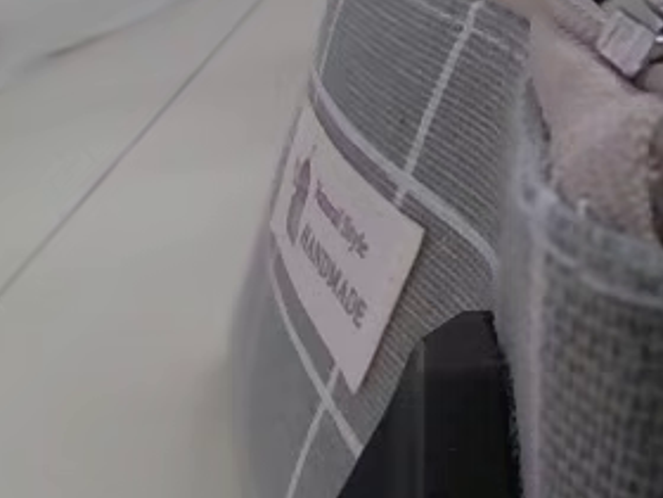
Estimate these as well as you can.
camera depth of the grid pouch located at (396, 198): 13.2 centimeters
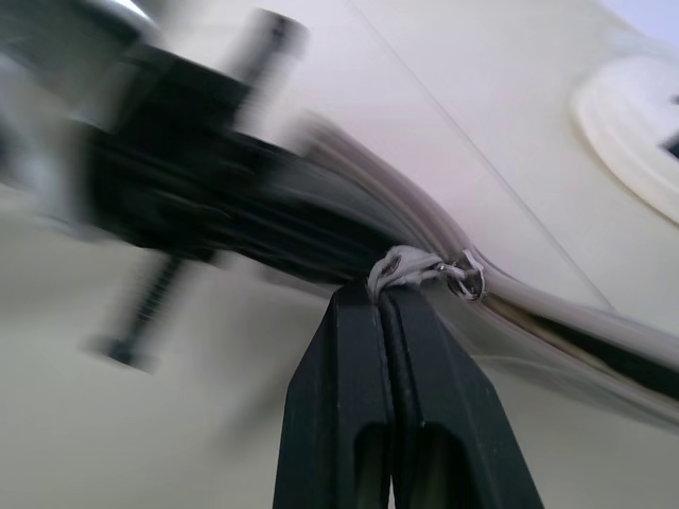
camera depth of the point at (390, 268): 9.1 centimeters
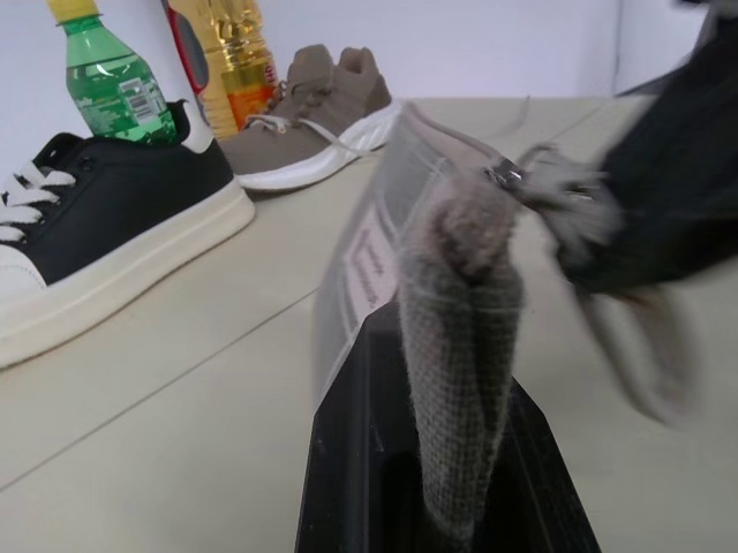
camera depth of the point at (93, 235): 29.9 centimeters
